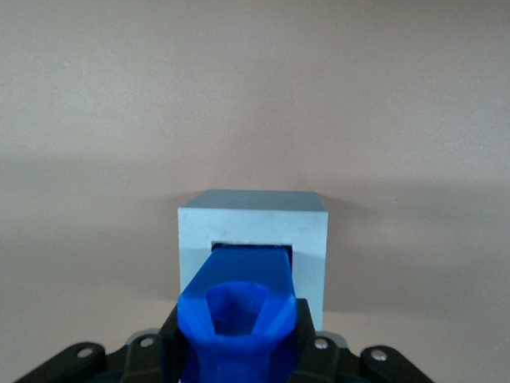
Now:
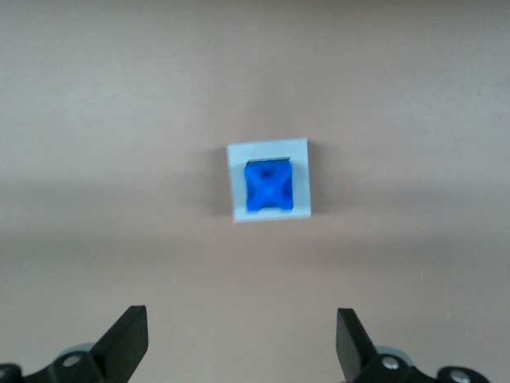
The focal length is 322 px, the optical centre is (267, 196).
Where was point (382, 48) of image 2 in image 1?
[460, 56]
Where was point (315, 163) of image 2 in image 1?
[331, 233]
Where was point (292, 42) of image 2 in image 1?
[311, 34]
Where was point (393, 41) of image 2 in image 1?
[479, 45]
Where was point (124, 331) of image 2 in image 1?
on the gripper
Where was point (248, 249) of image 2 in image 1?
hidden
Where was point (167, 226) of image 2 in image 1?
[87, 311]
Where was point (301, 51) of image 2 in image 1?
[323, 49]
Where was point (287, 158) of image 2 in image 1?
[288, 246]
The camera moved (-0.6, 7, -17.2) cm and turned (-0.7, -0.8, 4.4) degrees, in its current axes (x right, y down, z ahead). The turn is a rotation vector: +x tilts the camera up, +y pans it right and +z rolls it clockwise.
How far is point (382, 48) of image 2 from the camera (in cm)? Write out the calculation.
Match in image 1: (460, 56)
Lens distortion: small
Corrected for the turn = (460, 56) rotated by (0.7, 0.8, -4.4) degrees = (456, 35)
Parallax in x = 456 - 382 = 74 px
Pixels from centre = 456 - 267 = 189 px
Depth = (focal length × move right - pixels from centre × move ahead) / parallax = (322 × (-0.6) - 189 × (-17.2)) / 74 = (-193.2 - (-3250.8)) / 74 = 3057.6 / 74 = 41.3 cm
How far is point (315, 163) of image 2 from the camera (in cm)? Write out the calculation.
Match in image 1: (331, 233)
Lens distortion: small
Corrected for the turn = (331, 233) rotated by (0.7, 0.8, -4.4) degrees = (338, 224)
Parallax in y = 224 - 163 = 61 px
Pixels from centre = 224 - 196 = 28 px
Depth = (focal length × move down - pixels from centre × move ahead) / parallax = (322 × 7 - 28 × (-17.2)) / 61 = (2254 - (-481.6)) / 61 = 2735.6 / 61 = 44.8 cm
